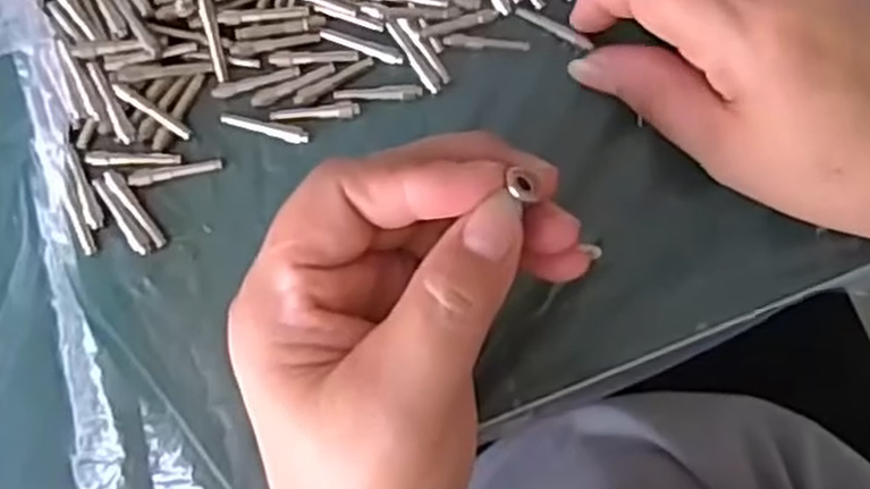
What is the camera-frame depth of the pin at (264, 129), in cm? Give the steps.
Opposite edges: (220, 121), (309, 137)
Physical size across the line of sight ≈ 3.0 cm
Size in the image = √((309 − 220)² + (137 − 121)²) = 90 px
Focal length ≈ 860 px
Distance from the camera = focal length × physical size ÷ size in the image = 860 × 3.0 ÷ 90 = 28.7 cm
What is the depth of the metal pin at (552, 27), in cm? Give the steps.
Opposite edges: (517, 8), (592, 48)
Physical size across the line of sight ≈ 2.9 cm
Size in the image = √((592 − 517)² + (48 − 8)²) = 85 px
Distance from the camera = focal length × physical size ÷ size in the image = 860 × 2.9 ÷ 85 = 29.3 cm
